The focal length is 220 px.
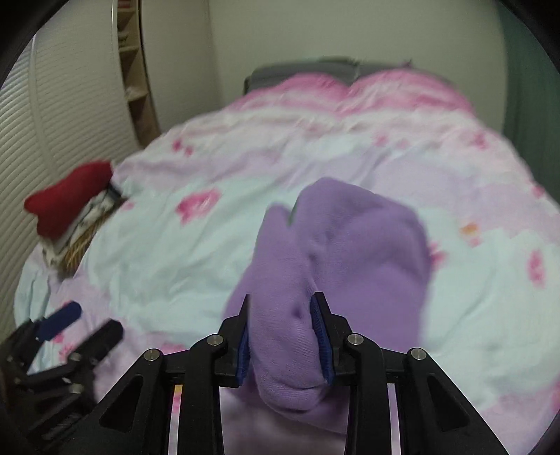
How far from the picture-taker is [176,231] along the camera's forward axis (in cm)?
27.8

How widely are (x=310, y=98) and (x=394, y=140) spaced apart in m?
0.537

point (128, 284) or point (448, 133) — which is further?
point (448, 133)

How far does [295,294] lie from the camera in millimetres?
100

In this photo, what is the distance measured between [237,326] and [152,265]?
0.234 m

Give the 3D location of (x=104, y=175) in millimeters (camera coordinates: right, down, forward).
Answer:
(-400, -147, 344)

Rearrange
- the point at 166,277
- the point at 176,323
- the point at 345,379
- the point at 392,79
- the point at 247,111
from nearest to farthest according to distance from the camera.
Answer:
the point at 345,379
the point at 176,323
the point at 166,277
the point at 247,111
the point at 392,79

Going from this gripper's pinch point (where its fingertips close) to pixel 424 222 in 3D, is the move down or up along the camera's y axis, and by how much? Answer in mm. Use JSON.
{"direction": "up", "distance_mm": 60}

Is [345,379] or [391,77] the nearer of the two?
[345,379]

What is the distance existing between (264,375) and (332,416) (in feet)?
0.134

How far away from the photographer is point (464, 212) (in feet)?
0.763

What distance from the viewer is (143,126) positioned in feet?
4.249

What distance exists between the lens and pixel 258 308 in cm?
9.4

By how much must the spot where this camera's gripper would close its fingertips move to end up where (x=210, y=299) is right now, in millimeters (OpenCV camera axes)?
(-84, 31, 103)

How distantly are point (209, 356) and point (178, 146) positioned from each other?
0.656 meters

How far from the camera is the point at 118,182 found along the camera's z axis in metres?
0.478

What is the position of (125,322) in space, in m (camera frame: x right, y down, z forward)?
(-0.206, 0.107, 0.213)

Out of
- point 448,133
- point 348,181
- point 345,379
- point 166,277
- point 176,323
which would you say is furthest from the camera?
point 448,133

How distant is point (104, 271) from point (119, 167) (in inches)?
18.31

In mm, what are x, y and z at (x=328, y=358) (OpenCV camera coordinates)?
(17, 43, 70)

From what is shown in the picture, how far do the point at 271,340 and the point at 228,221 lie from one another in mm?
224

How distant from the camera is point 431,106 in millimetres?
553

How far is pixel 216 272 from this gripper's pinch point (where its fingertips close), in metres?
0.146

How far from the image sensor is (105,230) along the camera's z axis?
0.338m

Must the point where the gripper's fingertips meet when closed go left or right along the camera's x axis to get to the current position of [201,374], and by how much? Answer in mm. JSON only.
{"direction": "left", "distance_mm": 27}

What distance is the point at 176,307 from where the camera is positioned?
22.6 centimetres
